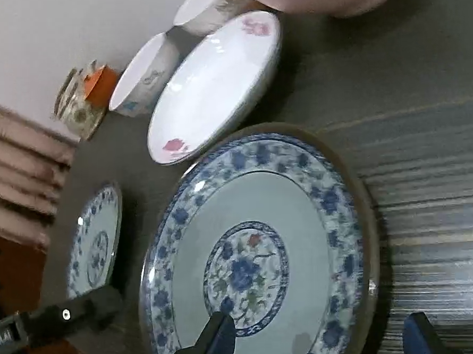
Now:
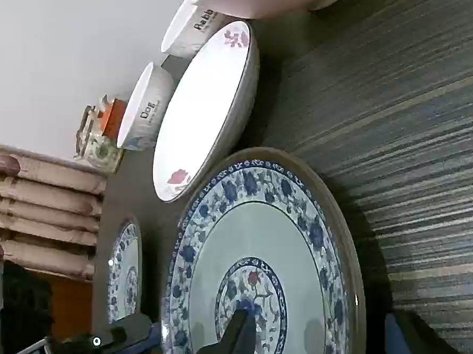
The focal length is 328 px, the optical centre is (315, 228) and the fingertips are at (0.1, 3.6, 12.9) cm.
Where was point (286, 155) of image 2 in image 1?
[309, 132]
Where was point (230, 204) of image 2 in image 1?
[237, 172]
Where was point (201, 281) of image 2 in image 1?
[192, 242]
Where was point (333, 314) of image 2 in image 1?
[342, 268]
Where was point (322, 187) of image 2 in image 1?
[344, 160]
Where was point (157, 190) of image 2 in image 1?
[152, 154]
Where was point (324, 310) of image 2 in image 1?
[331, 266]
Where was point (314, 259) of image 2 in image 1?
[323, 223]
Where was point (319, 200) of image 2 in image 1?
[340, 171]
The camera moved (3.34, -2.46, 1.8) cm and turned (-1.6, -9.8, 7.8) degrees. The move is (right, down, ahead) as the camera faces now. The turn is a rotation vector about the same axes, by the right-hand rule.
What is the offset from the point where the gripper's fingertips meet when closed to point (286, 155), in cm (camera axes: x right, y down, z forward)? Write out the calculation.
In image 1: (309, 132)
Lens distortion: small
With the camera's turn undone = (309, 132) rotated by (1.6, 9.8, -7.8) degrees = (352, 119)
Shift in x = 352 - 286 = 66 px
Pixels from centre = 352 - 315 = 37 px
Depth = (focal length · move right - pixels from centre · move ahead) / shift = (328 · 3.34 - 37 · 1.8) / 66 = (1095.52 - 66.6) / 66 = 1028.92 / 66 = 15.6 cm
Right of the camera = (x - centre x) · depth / focal length = (286 - 315) · 15.6 / 328 = -1.4 cm
Down from the camera = (y - centre y) · depth / focal length = (155 - 228) · 15.6 / 328 = -3.5 cm
Offset = (right, down, depth) - fingertips = (-1.4, -3.5, 15.6) - (0.1, 3.6, 12.9) = (-1.5, -7.1, 2.7) cm
Would closing now pinch that exact spot? no
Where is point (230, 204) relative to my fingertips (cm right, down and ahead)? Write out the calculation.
In image 1: (237, 172)
Lens distortion: small
With the camera's turn undone = (237, 172) rotated by (1.6, 9.8, -7.8) degrees = (287, 171)
Shift in x = 287 - 230 = 57 px
Pixels from centre = 287 - 315 = -28 px
Depth = (focal length · move right - pixels from centre · move ahead) / shift = (328 · 3.34 - (-28) · 1.8) / 57 = (1095.52 - (-50.4)) / 57 = 1145.92 / 57 = 20.1 cm
Right of the camera = (x - centre x) · depth / focal length = (230 - 315) · 20.1 / 328 = -5.2 cm
Down from the camera = (y - centre y) · depth / focal length = (204 - 228) · 20.1 / 328 = -1.5 cm
Offset = (right, down, depth) - fingertips = (-5.2, -1.5, 20.1) - (0.1, 3.6, 12.9) = (-5.3, -5.1, 7.2) cm
Would closing now pinch that exact spot? no
